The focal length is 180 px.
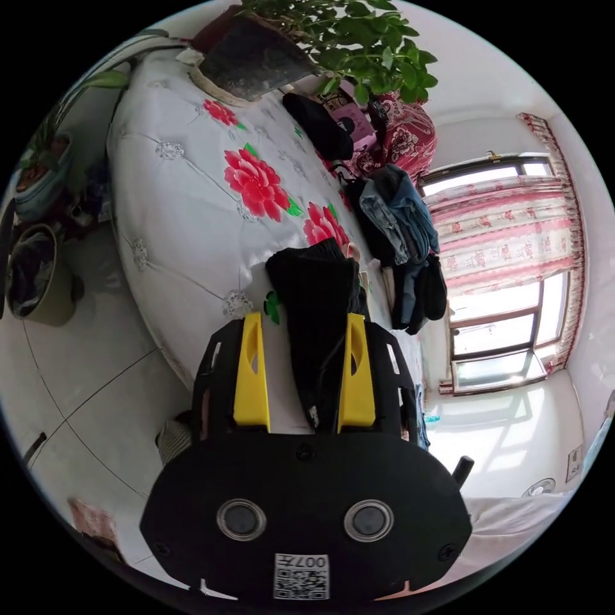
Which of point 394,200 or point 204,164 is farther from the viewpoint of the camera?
point 394,200

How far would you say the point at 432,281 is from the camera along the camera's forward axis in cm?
54.8

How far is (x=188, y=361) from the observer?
10.7 centimetres

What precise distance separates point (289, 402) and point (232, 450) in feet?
0.45

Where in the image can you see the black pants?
(318, 301)

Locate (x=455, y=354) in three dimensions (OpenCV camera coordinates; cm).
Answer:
(200.8, 58.3, 195.4)

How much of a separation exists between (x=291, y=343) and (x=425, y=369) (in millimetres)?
2520

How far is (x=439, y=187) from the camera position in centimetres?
114.9

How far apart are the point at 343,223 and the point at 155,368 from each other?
442 millimetres

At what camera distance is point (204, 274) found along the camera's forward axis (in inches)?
4.96

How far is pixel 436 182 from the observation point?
1046 mm

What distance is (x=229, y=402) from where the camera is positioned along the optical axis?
2.52 inches

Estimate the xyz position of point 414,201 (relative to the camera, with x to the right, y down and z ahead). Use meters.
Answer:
(0.265, -0.278, 0.356)

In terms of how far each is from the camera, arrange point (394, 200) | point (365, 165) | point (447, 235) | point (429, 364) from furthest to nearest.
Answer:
point (429, 364), point (447, 235), point (365, 165), point (394, 200)

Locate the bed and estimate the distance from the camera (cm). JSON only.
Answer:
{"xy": [186, 225], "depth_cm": 11.6}

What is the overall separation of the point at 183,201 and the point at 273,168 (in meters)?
0.18

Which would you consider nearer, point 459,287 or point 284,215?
point 284,215

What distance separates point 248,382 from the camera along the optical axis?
2.86 inches

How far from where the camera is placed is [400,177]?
37.9 centimetres
